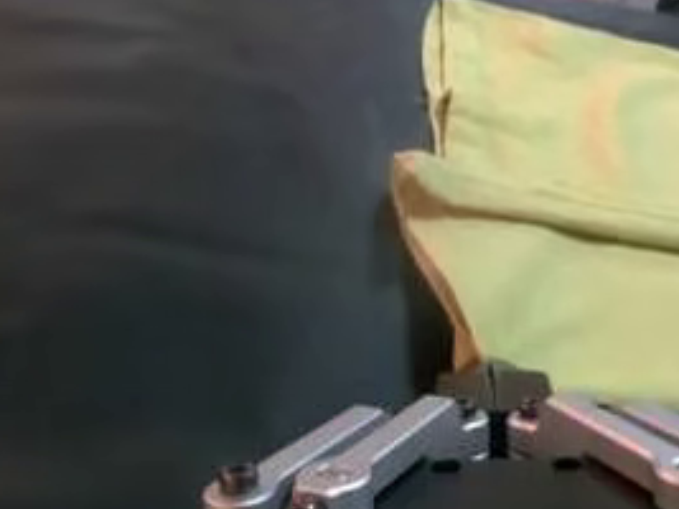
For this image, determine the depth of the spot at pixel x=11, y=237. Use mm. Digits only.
259
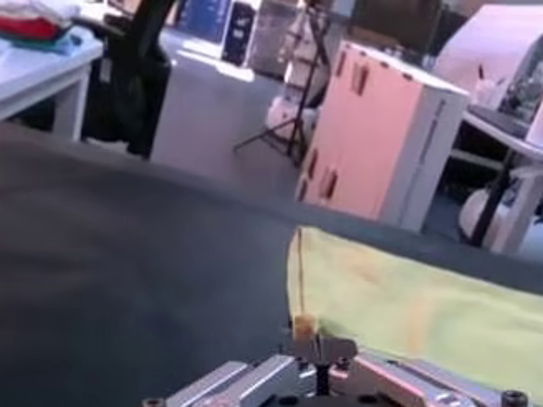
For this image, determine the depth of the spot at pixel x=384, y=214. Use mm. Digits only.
1203
